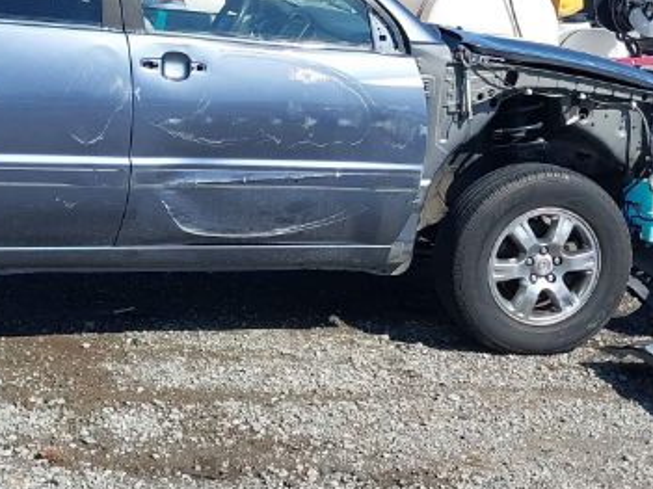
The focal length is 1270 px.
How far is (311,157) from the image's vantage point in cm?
507

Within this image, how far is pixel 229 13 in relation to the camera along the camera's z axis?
504 centimetres

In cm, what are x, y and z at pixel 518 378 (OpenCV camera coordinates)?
(77, 54, 534)

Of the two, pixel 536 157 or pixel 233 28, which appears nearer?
pixel 233 28

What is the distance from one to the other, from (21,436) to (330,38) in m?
2.00

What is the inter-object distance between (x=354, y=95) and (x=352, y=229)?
557 millimetres

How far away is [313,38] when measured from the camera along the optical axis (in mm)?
5118

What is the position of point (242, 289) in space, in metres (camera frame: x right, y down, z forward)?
(-0.41, 0.22, 6.24)

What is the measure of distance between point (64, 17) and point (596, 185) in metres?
2.43

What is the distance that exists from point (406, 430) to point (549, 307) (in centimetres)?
115

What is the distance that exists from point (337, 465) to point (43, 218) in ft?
4.78

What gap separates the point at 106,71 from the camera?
4737mm

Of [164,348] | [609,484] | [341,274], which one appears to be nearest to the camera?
[609,484]

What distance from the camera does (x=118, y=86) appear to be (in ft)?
15.6

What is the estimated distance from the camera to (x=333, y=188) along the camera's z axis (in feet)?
16.9

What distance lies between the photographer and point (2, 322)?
5.48 m

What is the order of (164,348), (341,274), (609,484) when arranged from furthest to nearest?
1. (341,274)
2. (164,348)
3. (609,484)

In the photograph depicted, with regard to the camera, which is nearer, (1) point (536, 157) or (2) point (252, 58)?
(2) point (252, 58)

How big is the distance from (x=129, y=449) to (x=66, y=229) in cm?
96

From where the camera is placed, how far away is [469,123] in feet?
17.9

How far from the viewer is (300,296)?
621 centimetres

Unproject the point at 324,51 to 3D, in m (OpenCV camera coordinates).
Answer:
(-0.01, -0.77, 5.08)
